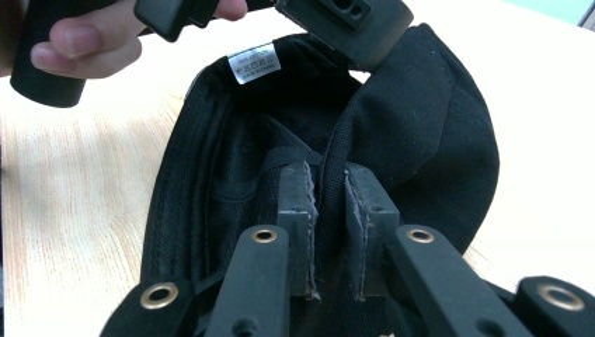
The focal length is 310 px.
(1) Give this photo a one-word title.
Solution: Pinched
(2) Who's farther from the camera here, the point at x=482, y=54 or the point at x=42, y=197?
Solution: The point at x=482, y=54
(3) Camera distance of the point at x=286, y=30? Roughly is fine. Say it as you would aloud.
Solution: Thirty-five centimetres
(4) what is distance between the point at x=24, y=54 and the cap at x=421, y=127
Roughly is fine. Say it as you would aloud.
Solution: Seventeen centimetres
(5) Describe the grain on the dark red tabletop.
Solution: The tabletop is pale, with fine wood-like grain.
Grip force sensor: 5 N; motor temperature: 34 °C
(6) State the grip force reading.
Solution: 5 N
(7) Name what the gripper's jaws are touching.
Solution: A black fabric cap.
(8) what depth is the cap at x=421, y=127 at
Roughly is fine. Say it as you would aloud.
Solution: Ten centimetres
